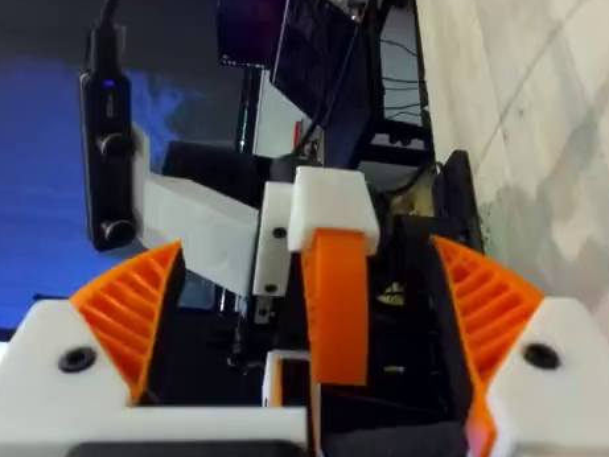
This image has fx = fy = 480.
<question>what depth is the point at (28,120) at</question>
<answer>2.45 m</answer>
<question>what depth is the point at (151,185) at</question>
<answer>0.31 m</answer>
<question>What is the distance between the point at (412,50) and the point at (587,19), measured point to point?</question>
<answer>2.25 m</answer>
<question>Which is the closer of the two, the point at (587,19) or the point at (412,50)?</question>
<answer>The point at (587,19)</answer>
